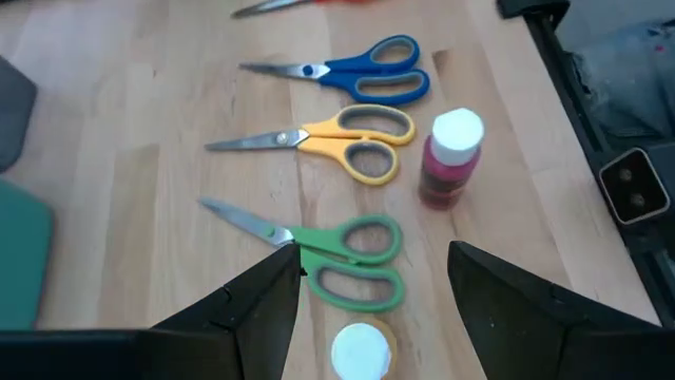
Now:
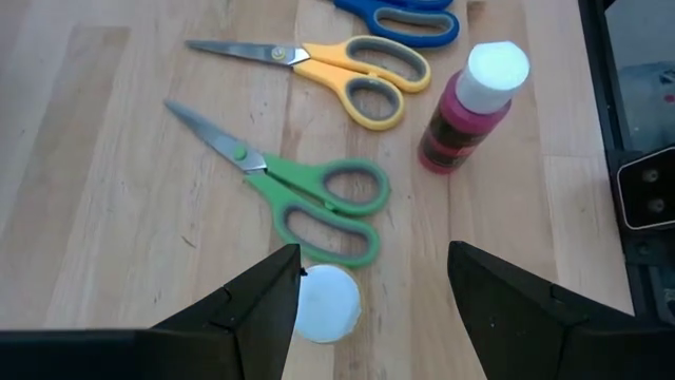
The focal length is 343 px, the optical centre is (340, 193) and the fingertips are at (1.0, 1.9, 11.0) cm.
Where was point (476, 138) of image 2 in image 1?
[460, 182]
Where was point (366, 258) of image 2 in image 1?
[394, 299]
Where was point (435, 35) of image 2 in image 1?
[410, 91]
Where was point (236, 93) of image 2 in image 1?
[255, 179]
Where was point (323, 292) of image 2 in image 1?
[356, 347]
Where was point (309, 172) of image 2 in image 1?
[330, 235]
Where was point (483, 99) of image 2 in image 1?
[454, 156]
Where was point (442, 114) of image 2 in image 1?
[426, 169]
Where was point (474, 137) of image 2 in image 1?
[458, 182]
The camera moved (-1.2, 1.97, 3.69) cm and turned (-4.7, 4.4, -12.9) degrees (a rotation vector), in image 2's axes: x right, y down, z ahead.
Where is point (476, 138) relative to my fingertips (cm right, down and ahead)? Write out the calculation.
In image 1: (460, 182)
Lens distortion: small
With the camera's turn undone = (460, 182) rotated by (4.7, -4.4, 12.9) degrees = (434, 178)
Disparity in x = 434 - 476 = -42 px
Pixels from centre = 434 - 340 = 94 px
Depth = (focal length * move right - pixels from centre * move ahead) / disparity = (343 * (-1.2) - 94 * 3.69) / (-42) = (-411.6 - 346.86) / (-42) = -758.46 / (-42) = 18.1 cm
Right of the camera = (x - centre x) * depth / focal length = (476 - 340) * 18.1 / 343 = 7.2 cm
Down from the camera = (y - centre y) * depth / focal length = (138 - 193) * 18.1 / 343 = -2.9 cm
From the fingertips = (right, down, depth) - fingertips = (7.2, -2.9, 18.1) - (1.0, 1.9, 11.0) = (6.2, -4.8, 7.1) cm
Between the fingers? no
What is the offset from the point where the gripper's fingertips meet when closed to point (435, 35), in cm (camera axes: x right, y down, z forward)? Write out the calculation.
In image 1: (410, 91)
Lens distortion: small
With the camera's turn undone = (410, 91) rotated by (4.7, -4.4, 12.9) degrees = (409, 77)
Disparity in y = 77 - 35 = 42 px
Pixels from centre = 77 - 193 = -116 px
Depth = (focal length * move down - pixels from centre * move ahead) / disparity = (343 * 1.97 - (-116) * 3.69) / 42 = (675.71 - (-428.04)) / 42 = 1103.75 / 42 = 26.3 cm
Right of the camera = (x - centre x) * depth / focal length = (435 - 340) * 26.3 / 343 = 7.3 cm
Down from the camera = (y - centre y) * depth / focal length = (35 - 193) * 26.3 / 343 = -12.1 cm
From the fingertips = (right, down, depth) - fingertips = (7.3, -12.1, 26.3) - (1.0, 1.9, 11.0) = (6.3, -14.0, 15.3) cm
Between the fingers? no
